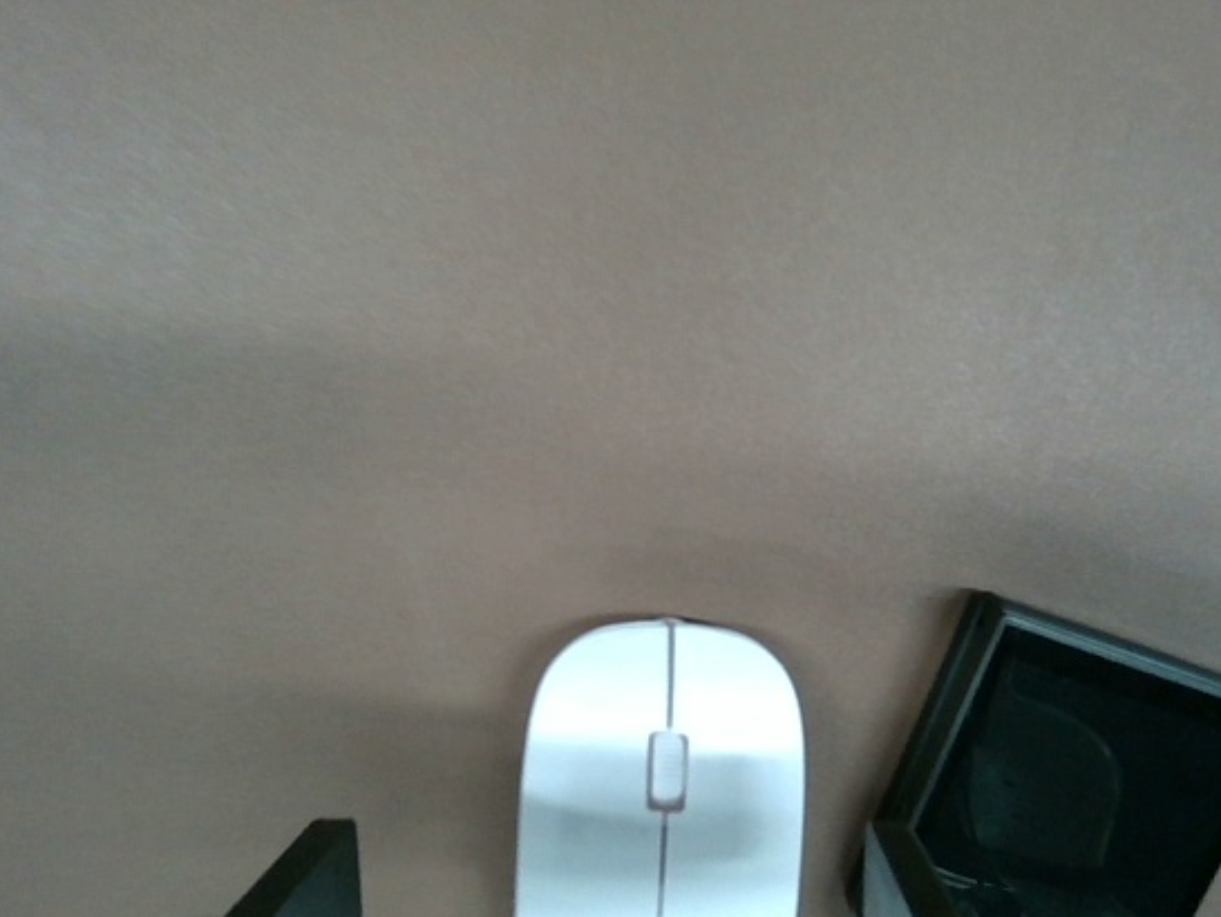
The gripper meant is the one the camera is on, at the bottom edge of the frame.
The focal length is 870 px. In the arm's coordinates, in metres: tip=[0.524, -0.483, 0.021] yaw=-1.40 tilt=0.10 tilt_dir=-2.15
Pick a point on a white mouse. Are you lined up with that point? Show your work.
White mouse: at (660, 839)
Where the gripper would land: (612, 871)
Error right in the picture: about 0.009 m
Error up in the picture: about 0.006 m
Picture right, in the arm's axes = (cos(yaw), sin(yaw)) = (cos(-1.40), sin(-1.40)) = (0.170, -0.985)
Picture up, in the arm's axes = (-sin(yaw), cos(yaw)) = (0.985, 0.170)
Move = error right * picture right + error up * picture up = 0.009 * (0.170, -0.985) + 0.006 * (0.985, 0.170) = (0.007, -0.008) m
Goal = tip + move = (0.524, -0.483) + (0.007, -0.008) = (0.531, -0.491) m
Length of the move = sqrt(0.007^2 + (-0.008)^2) = 0.011 m
Lined up (within 0.02 m)? 0.011 < 0.02, so yes
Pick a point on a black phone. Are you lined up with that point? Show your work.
Black phone: at (1085, 783)
Where the gripper would land: (612, 871)
Error right in the picture: about 0.100 m
Error up in the picture: about 0.007 m
Picture right, in the arm's axes = (cos(yaw), sin(yaw)) = (cos(-1.40), sin(-1.40)) = (0.170, -0.985)
Picture up, in the arm's axes = (-sin(yaw), cos(yaw)) = (0.985, 0.170)
Move = error right * picture right + error up * picture up = 0.100 * (0.170, -0.985) + 0.007 * (0.985, 0.170) = (0.024, -0.097) m
Goal = tip + move = (0.524, -0.483) + (0.024, -0.097) = (0.548, -0.580) m
Length of the move = sqrt(0.024^2 + (-0.097)^2) = 0.100 m
Lined up (within 0.02 m)? 0.100 >= 0.02, so no
